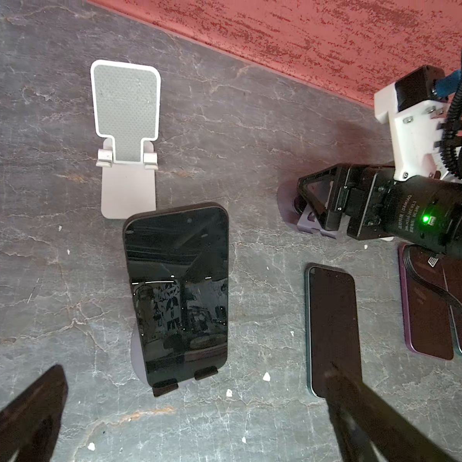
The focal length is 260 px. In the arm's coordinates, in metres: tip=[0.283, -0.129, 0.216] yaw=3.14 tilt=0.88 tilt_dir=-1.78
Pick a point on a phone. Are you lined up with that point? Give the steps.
Phone: at (175, 292)
Spot straight below the gripper: (160, 357)
Gap right in the picture ≈ 0.005 m
Gap up in the picture ≈ 0.041 m
Picture right, in the arm's axes = (cos(yaw), sin(yaw)) = (cos(3.14), sin(3.14)) = (-1.000, 0.002)
Picture up, in the arm's axes = (-sin(yaw), cos(yaw)) = (-0.002, -1.000)
Move = gap right * picture right + gap up * picture up = 0.005 * (-1.000, 0.002) + 0.041 * (-0.002, -1.000) = (-0.005, -0.041) m
Goal = tip + move = (0.283, -0.129) + (-0.005, -0.041) = (0.278, -0.170) m
Distance to move = sqrt((-0.005)^2 + (-0.041)^2) = 0.041 m
Lined up (within 0.02 m)? 0.041 >= 0.02, so no
